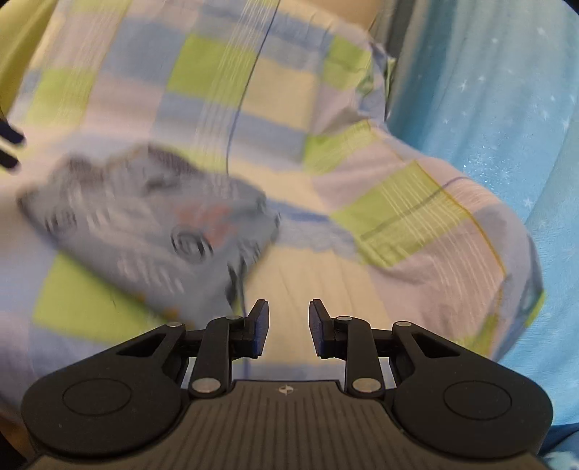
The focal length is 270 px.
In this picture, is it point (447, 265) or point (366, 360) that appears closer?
point (366, 360)

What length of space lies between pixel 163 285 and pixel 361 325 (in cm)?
15.0

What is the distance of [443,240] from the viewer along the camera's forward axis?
0.964 feet

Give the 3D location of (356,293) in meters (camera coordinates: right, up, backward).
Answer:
(0.075, -0.049, -0.294)

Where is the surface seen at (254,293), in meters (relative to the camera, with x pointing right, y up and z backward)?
(-0.029, -0.038, -0.231)

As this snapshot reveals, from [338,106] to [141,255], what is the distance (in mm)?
561

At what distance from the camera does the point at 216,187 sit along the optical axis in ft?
1.020

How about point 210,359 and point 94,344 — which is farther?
point 94,344

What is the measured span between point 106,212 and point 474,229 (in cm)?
40.0

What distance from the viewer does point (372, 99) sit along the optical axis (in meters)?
0.589

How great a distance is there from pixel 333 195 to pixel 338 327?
1.285 feet

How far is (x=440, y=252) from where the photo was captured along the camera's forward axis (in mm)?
293

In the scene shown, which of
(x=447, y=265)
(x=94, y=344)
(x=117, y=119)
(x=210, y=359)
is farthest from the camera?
(x=117, y=119)

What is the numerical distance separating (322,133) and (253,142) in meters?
0.164

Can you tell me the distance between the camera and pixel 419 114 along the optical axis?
61.6 centimetres

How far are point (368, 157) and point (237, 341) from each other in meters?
0.458

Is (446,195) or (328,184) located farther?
(328,184)

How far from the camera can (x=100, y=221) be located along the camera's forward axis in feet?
0.686

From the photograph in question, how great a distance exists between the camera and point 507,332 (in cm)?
22.7

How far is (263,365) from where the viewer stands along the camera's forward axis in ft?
0.632

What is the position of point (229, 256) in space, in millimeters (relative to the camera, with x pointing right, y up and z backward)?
(-53, -6, -238)

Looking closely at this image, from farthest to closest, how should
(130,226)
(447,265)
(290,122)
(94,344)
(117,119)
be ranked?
1. (290,122)
2. (117,119)
3. (447,265)
4. (130,226)
5. (94,344)

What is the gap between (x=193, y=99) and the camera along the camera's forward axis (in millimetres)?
503
